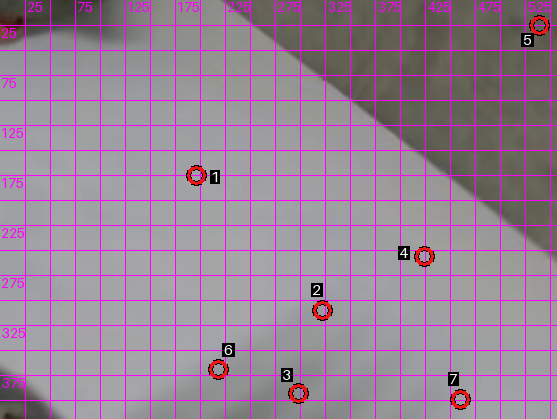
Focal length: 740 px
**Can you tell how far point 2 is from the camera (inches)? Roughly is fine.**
18 inches

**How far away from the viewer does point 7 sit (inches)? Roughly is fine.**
18 inches

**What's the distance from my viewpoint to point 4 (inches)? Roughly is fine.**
22 inches

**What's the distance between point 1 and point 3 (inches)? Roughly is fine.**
7 inches

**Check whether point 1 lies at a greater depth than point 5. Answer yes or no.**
no

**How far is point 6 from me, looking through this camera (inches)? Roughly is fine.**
16 inches

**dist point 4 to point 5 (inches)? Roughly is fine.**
9 inches

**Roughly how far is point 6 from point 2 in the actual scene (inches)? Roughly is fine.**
3 inches

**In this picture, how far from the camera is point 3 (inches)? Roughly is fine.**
16 inches

